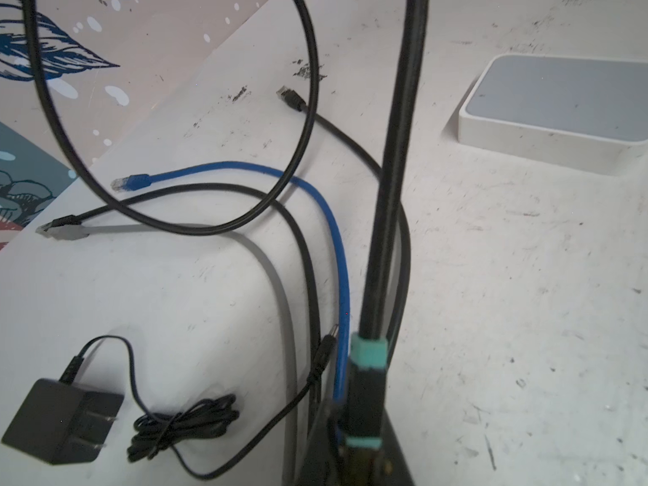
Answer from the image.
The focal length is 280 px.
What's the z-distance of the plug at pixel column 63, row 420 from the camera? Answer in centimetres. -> ~16.2 cm
